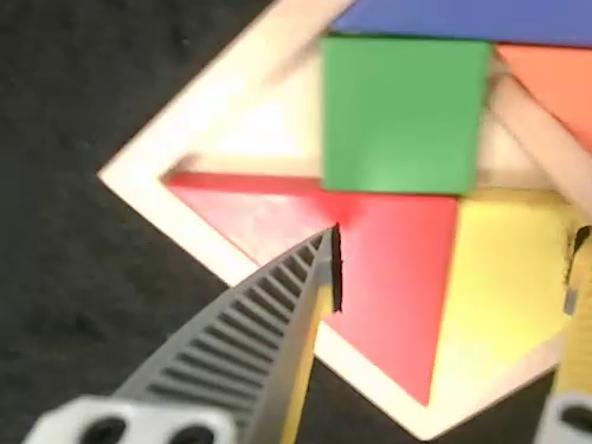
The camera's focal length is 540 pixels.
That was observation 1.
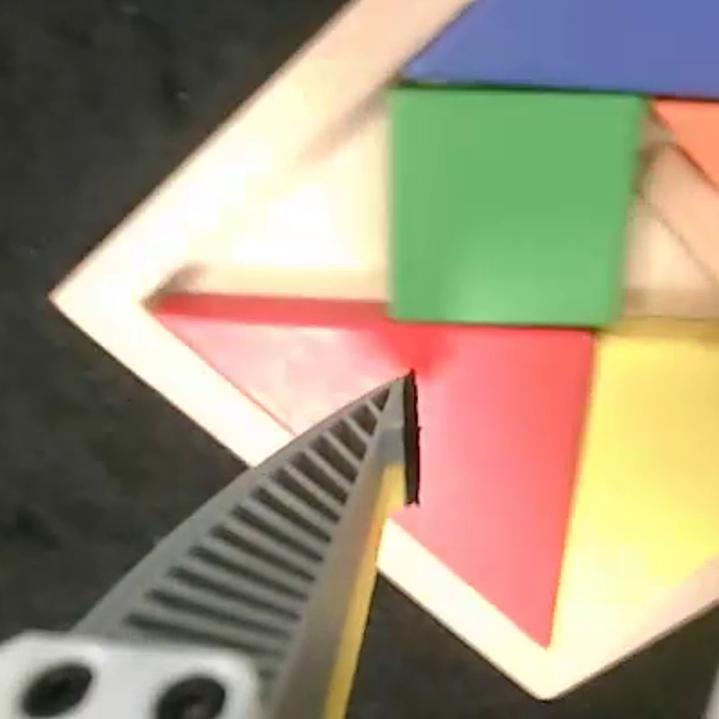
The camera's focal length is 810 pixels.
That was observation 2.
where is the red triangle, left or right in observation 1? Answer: right
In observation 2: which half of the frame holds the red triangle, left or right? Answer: right
